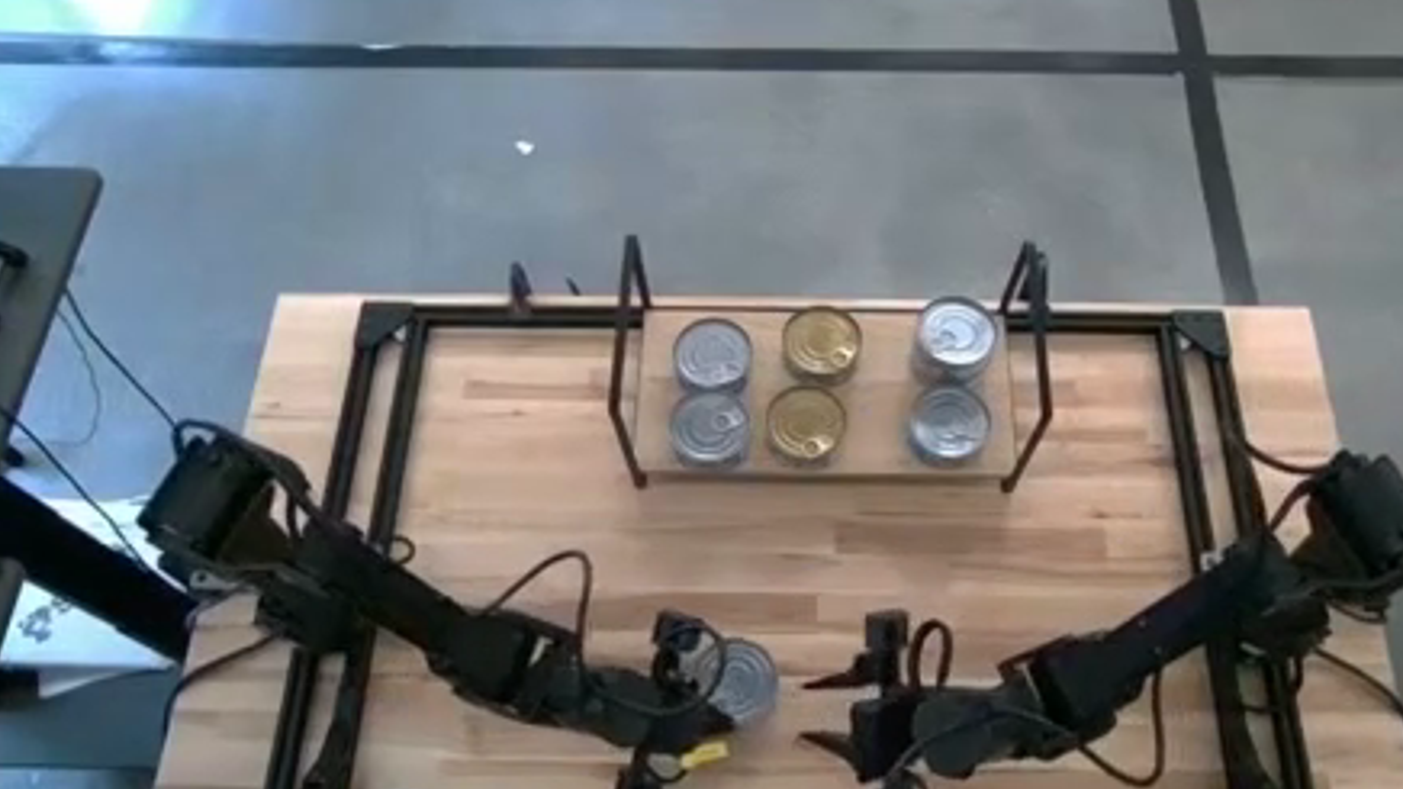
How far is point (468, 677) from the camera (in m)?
0.793
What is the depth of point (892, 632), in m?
0.867
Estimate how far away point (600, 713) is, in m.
0.789
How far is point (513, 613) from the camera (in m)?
0.843
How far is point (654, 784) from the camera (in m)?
0.900
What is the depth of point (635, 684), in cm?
80.8
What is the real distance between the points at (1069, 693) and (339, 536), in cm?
54.7
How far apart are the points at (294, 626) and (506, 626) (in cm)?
21.6
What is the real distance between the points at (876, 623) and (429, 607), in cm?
35.9
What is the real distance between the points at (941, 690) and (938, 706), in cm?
9.5
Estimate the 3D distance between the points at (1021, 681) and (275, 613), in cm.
63.2
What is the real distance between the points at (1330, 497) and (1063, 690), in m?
0.238
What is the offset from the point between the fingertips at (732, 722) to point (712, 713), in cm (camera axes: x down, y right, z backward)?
-1.5, -1.7, 2.5
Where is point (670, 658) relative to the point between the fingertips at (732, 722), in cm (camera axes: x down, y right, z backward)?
-7.0, -5.4, 4.8
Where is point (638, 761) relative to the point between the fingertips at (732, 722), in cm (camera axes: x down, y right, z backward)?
2.0, -8.1, 6.4
